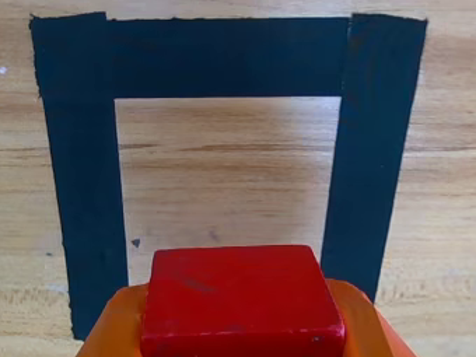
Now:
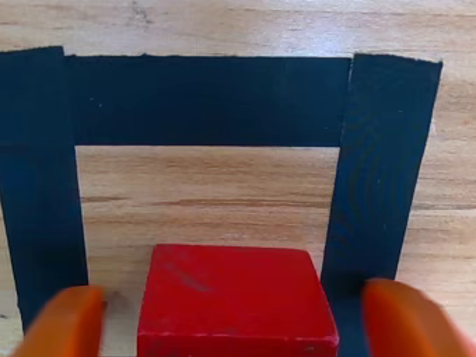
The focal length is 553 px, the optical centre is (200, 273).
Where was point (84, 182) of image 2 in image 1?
[122, 131]
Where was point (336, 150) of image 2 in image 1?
[338, 99]
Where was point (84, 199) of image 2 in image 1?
[122, 146]
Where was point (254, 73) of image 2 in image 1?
[267, 32]
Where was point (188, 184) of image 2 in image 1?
[211, 131]
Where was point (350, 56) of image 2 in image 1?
[348, 16]
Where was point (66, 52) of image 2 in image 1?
[108, 17]
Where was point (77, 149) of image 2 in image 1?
[117, 101]
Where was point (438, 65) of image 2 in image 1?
[424, 22]
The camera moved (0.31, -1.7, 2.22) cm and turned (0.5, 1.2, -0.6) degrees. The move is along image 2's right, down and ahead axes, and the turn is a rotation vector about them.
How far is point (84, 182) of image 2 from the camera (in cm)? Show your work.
Same point in image 1: (122, 131)
Lens distortion: small
Without the rotation = (122, 131) rotated by (-0.5, -1.2, 0.6) degrees = (112, 135)
Parallax in y = 135 - 182 = -47 px
Pixels from centre = 135 - 273 = -138 px
Depth = (focal length * move down - pixels from centre * move ahead) / parallax = (553 * (-1.7) - (-138) * 2.22) / (-47) = (-940.1 - (-306.36)) / (-47) = -633.74 / (-47) = 13.5 cm
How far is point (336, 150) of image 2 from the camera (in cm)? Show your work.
Same point in image 1: (338, 99)
Lens distortion: small
Without the rotation = (338, 99) rotated by (-0.5, -1.2, 0.6) degrees = (327, 107)
Parallax in y = 107 - 150 = -43 px
Pixels from centre = 107 - 273 = -166 px
Depth = (focal length * move down - pixels from centre * move ahead) / parallax = (553 * (-1.7) - (-166) * 2.22) / (-43) = (-940.1 - (-368.52)) / (-43) = -571.58 / (-43) = 13.3 cm
